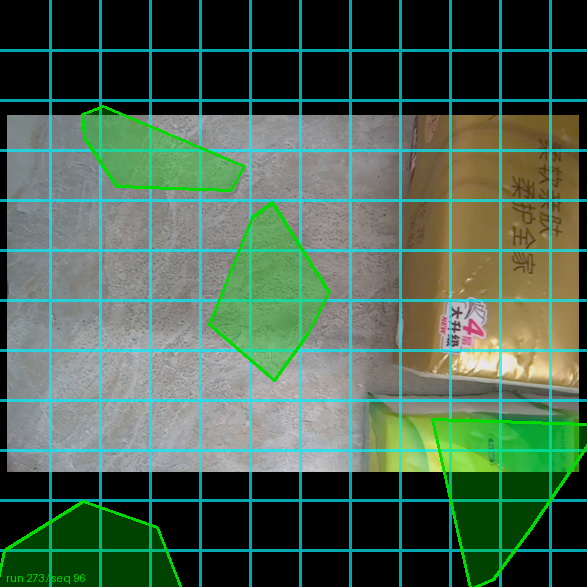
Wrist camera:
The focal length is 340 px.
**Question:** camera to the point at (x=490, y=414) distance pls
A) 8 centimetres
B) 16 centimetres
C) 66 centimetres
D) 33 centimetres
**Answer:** B)

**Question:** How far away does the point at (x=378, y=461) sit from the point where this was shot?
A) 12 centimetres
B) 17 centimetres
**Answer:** B)

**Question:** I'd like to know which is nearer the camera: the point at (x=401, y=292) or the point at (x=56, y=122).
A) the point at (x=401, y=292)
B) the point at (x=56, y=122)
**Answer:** A)

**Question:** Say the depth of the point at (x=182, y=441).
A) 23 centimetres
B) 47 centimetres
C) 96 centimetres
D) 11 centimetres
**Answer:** A)

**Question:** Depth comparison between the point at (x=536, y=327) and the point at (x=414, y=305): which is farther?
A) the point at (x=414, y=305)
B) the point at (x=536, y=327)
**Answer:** A)

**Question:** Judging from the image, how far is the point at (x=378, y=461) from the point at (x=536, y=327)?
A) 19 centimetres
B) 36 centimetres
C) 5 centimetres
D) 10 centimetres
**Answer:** D)

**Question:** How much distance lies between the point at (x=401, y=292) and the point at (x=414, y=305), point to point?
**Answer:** 3 centimetres

